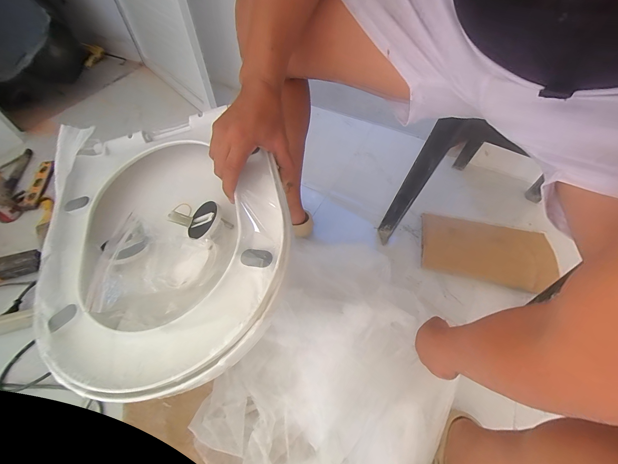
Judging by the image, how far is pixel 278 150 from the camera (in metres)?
0.378

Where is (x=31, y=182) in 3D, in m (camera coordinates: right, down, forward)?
(-0.896, -0.159, 0.887)

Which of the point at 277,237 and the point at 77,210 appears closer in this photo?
the point at 277,237

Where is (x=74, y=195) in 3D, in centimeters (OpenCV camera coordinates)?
(-34.8, -5.4, 40.6)

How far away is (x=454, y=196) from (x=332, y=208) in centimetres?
43.7

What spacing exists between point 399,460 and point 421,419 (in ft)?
0.236

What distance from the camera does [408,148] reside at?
1.015m

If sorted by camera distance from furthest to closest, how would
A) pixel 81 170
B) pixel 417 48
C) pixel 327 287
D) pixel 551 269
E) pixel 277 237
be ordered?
pixel 551 269 > pixel 327 287 > pixel 81 170 > pixel 417 48 > pixel 277 237

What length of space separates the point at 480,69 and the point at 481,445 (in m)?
0.521

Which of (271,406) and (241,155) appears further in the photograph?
(271,406)

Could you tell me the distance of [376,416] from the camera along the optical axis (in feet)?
1.530

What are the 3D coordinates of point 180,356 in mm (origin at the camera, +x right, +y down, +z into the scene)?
(-126, 122, 269)

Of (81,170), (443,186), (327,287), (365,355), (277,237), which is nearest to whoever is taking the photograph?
(277,237)

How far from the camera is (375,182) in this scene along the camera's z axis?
3.000 ft

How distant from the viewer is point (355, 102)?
1.215 m

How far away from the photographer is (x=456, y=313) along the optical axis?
687 millimetres

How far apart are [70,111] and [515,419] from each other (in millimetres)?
1760

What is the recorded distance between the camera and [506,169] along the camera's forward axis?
0.884 metres

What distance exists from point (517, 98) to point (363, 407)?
49.7 centimetres

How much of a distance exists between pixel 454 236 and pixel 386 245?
185 millimetres

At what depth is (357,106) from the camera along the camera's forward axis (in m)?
1.221

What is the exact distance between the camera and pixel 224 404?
0.507 metres

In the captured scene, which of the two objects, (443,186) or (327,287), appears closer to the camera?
(327,287)
